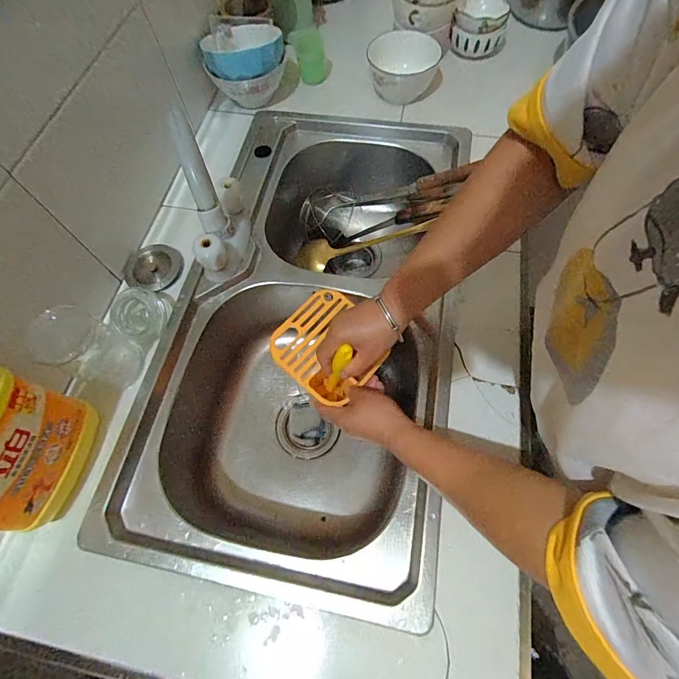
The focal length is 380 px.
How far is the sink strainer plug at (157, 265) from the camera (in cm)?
58.9
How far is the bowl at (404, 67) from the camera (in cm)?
70.1
